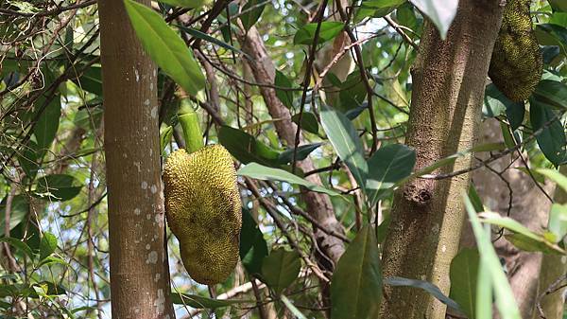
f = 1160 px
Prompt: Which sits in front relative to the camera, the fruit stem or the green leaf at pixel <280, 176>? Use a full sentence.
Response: The nearer to the camera, of the fruit stem and the green leaf at pixel <280, 176>, is the green leaf.

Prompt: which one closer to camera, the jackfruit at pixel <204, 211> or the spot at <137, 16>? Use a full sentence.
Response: Of the jackfruit at pixel <204, 211> and the spot at <137, 16>, the lower depth value goes to the spot at <137, 16>.

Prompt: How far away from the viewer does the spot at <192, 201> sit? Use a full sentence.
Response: Relative to the camera, the spot at <192, 201> sits at a depth of 8.4 feet.

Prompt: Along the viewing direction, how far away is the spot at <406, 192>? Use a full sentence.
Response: The scene depth at the spot at <406, 192> is 7.8 feet.

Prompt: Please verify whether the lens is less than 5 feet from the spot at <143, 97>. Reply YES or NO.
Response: NO

